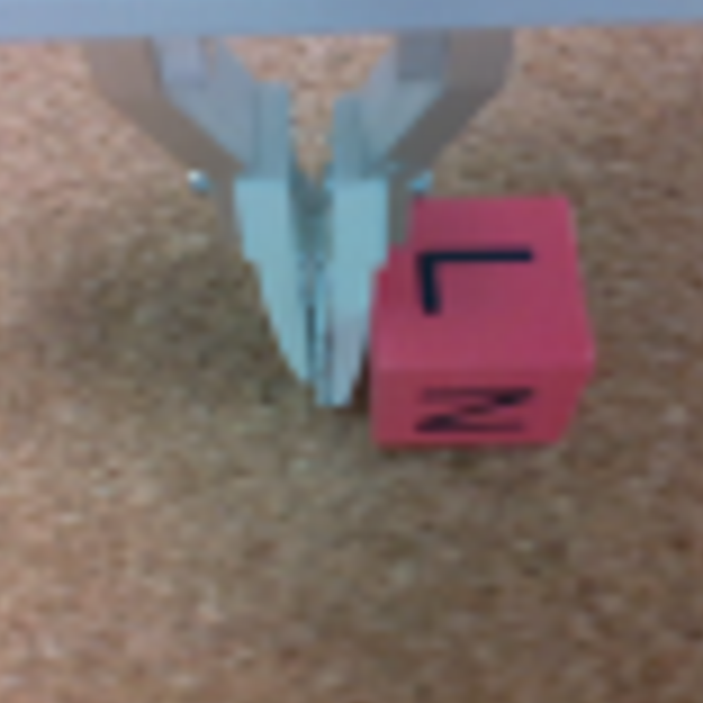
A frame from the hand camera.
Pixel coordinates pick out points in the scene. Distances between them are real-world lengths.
Can you estimate how far pixel 599,175 is from pixel 112,545? 12.9 centimetres.
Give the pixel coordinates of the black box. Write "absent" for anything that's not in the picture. absent
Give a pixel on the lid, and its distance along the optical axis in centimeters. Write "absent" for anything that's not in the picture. absent
Locate the pink block and estimate the distance from the camera (centimeters). Write "absent" for anything that's not in the picture. 473,337, 16.7 centimetres
